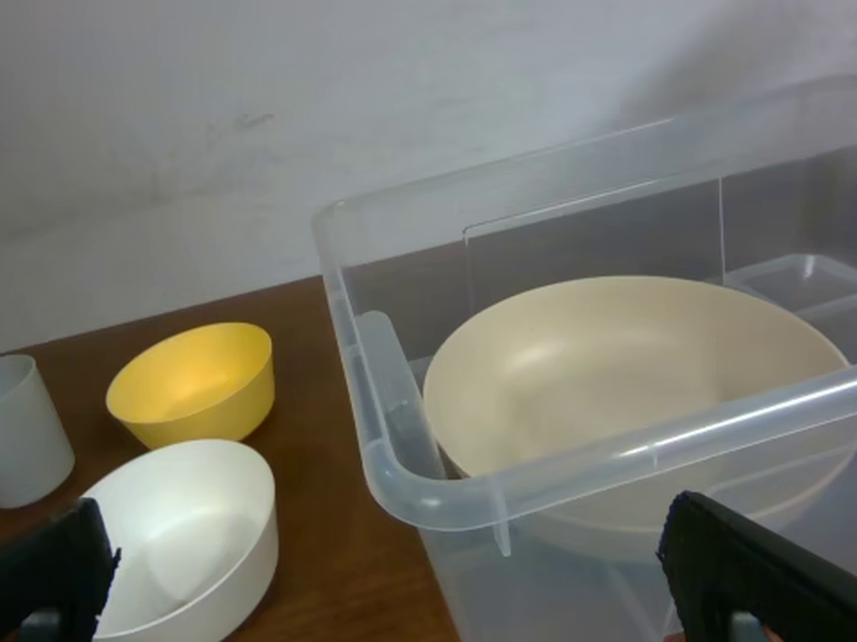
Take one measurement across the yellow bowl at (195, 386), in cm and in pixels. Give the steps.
Actual size ≈ 11.4 cm
Opposite edges: (107, 394), (272, 377)
Apparent size = sqrt((272 - 107)^2 + (394 - 377)^2) = 166 px
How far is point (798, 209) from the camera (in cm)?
42.8
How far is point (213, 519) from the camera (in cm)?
33.8
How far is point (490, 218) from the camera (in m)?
0.396
